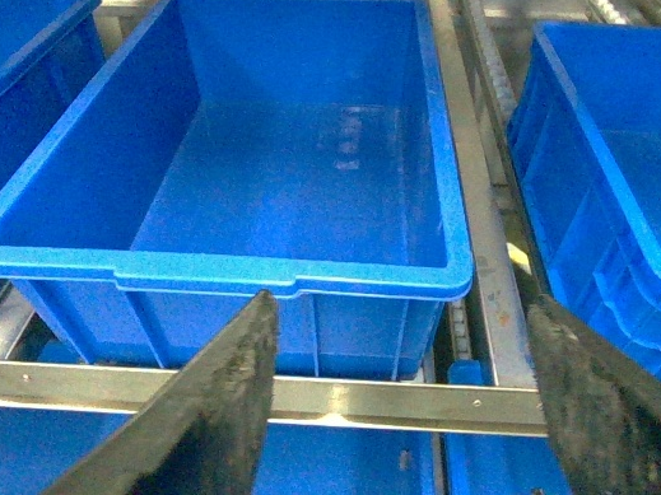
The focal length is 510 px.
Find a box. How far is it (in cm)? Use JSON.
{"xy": [291, 190], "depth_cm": 62.8}
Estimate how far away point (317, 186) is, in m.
0.636
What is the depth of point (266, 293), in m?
0.099
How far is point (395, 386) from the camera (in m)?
0.385
